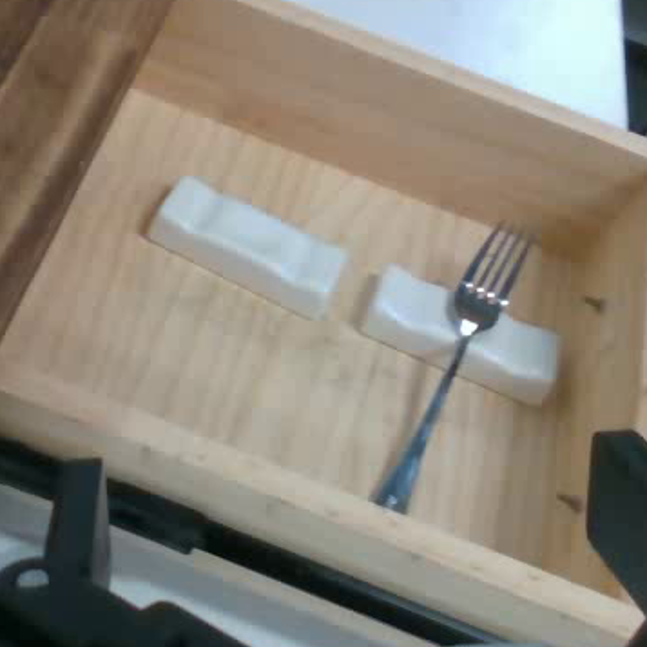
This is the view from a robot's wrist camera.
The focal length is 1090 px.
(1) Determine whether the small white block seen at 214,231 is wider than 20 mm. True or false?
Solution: true
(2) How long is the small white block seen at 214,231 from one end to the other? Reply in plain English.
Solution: The true length of the small white block seen at 214,231, not its pixel size, is 102 mm.
